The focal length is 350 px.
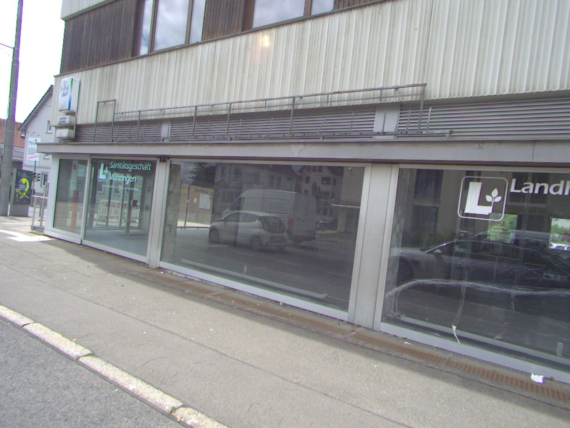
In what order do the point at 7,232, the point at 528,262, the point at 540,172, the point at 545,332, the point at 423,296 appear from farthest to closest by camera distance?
the point at 528,262
the point at 7,232
the point at 423,296
the point at 545,332
the point at 540,172

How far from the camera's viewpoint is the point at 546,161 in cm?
362

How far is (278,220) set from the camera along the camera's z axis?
12074 mm

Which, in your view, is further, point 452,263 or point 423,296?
point 452,263

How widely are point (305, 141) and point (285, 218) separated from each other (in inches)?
269

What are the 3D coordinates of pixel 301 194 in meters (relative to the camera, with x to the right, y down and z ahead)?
(0.56, -0.63, 11.85)

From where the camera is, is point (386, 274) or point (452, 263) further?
point (452, 263)

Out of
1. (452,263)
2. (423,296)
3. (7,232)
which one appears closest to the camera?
(423,296)

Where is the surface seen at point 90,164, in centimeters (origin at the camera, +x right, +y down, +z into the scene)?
(-504, -123, 935)

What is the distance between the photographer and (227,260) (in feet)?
29.7

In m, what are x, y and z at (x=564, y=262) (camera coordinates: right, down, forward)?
(9.88, 1.65, 12.03)

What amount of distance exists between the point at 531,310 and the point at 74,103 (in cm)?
1190

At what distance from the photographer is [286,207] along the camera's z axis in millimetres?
11985

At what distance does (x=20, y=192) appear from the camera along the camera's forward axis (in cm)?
2076

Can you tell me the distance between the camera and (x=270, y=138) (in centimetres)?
589

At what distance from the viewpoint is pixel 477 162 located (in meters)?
4.03

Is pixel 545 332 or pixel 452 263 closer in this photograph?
pixel 545 332

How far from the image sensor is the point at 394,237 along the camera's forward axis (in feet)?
16.3

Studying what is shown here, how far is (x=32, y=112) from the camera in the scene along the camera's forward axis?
137 ft

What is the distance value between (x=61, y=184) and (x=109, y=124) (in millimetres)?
2626

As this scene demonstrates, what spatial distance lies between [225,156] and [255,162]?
54 cm

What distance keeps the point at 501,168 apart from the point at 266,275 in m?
4.79

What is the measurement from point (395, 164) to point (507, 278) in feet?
35.4
